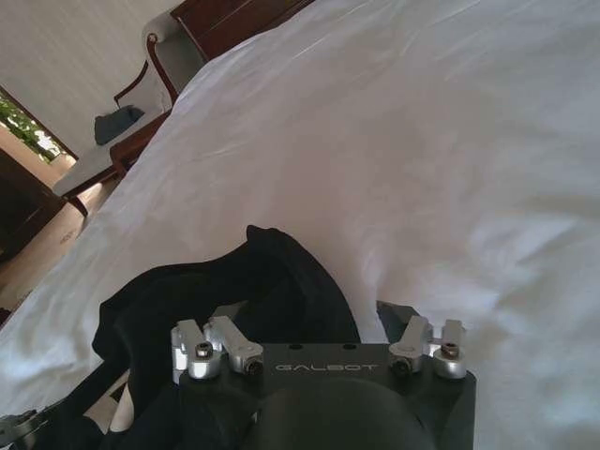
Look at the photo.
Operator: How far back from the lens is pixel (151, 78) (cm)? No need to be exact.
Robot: 317 centimeters
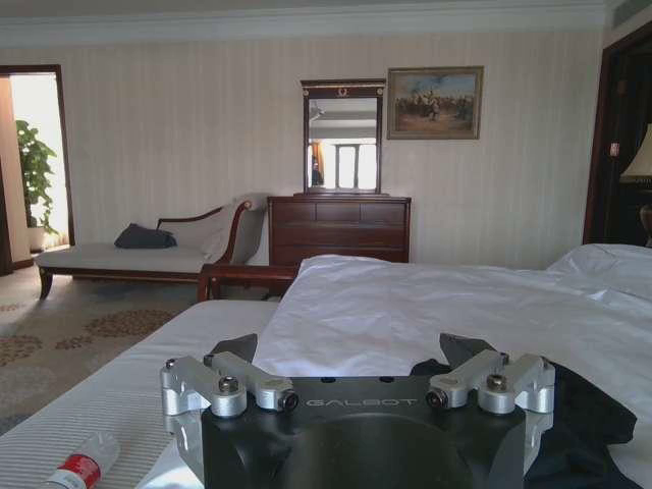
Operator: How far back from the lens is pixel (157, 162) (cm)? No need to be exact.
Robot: 381 centimeters
